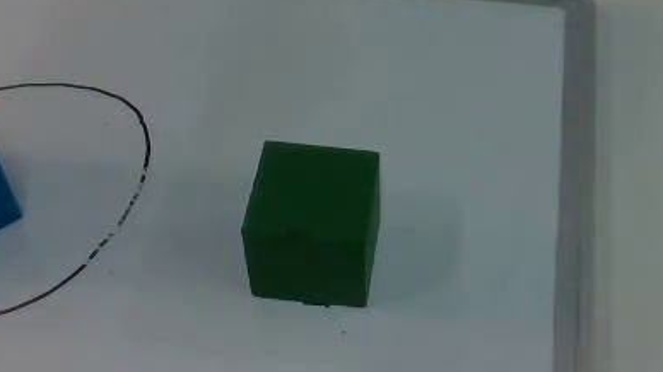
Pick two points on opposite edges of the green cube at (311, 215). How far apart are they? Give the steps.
True size ~ 6.7 cm
Edges: (303, 302), (318, 146)
Size in pixels = sqrt((318 - 303)**2 + (302 - 146)**2) = 157 px
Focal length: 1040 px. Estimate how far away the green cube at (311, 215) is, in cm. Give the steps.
Depth = focal length * true size / size in pixels = 1040 * 6.7 / 157 = 44.4 cm
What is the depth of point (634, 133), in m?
0.516
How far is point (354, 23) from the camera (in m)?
0.564
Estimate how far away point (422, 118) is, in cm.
51.8
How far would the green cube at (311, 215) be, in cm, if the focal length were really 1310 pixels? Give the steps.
Depth = focal length * true size / size in pixels = 1310 * 6.7 / 157 = 55.9 cm
